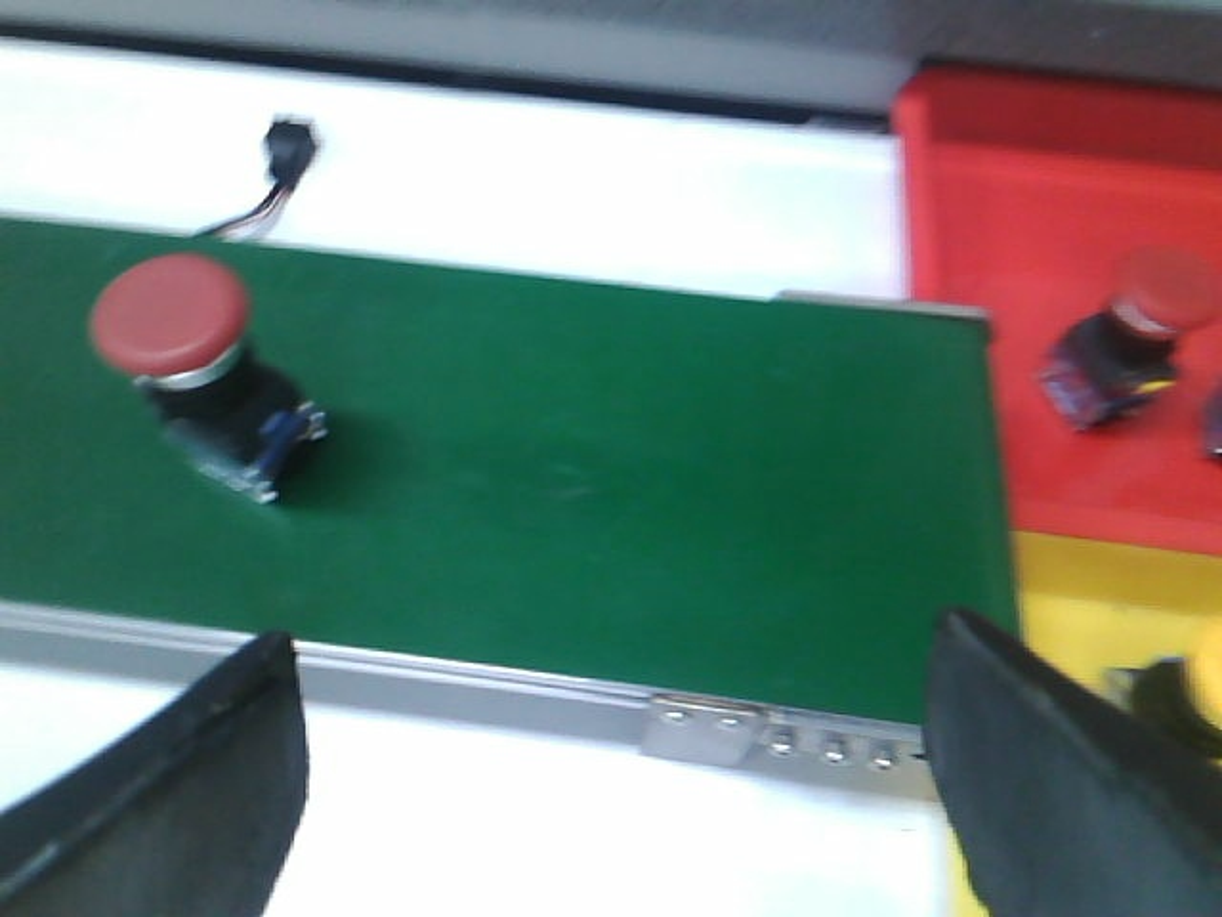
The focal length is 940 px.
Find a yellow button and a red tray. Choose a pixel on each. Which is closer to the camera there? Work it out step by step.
Yellow button: at (1203, 669), depth: about 27.0 cm
Red tray: at (1037, 176), depth: about 47.3 cm
Comparison: 27.0 < 47.3
Closer: yellow button
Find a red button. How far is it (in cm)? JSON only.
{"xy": [172, 314], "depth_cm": 24.5}
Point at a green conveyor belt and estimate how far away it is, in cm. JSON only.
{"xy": [711, 495], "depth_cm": 30.3}
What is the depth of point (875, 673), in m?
0.275
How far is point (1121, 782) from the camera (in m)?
0.075
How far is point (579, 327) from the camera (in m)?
0.335
